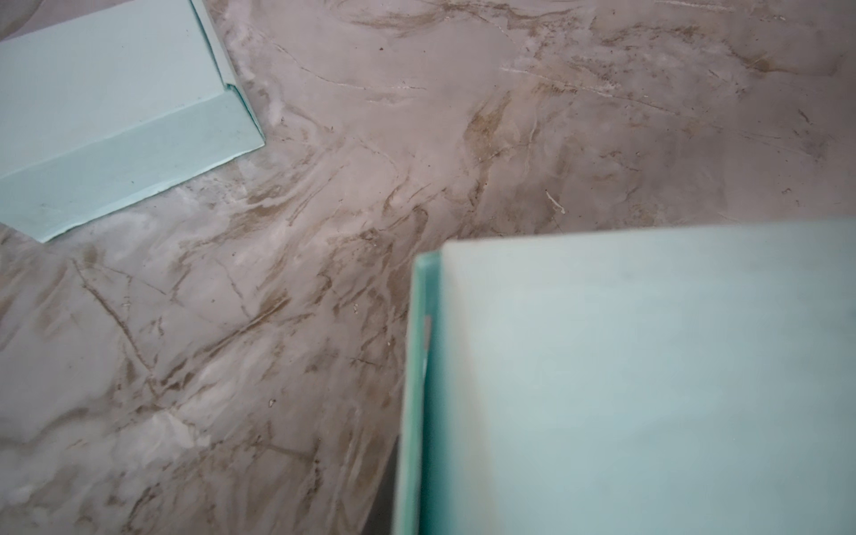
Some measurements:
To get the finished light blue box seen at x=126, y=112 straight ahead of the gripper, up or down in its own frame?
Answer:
Up.
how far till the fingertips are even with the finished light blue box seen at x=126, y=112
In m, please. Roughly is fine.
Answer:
Approx. 0.13 m.
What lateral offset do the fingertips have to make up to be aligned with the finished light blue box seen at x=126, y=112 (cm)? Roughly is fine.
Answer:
17 cm left.
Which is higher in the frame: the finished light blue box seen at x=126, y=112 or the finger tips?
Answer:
The finished light blue box seen at x=126, y=112.
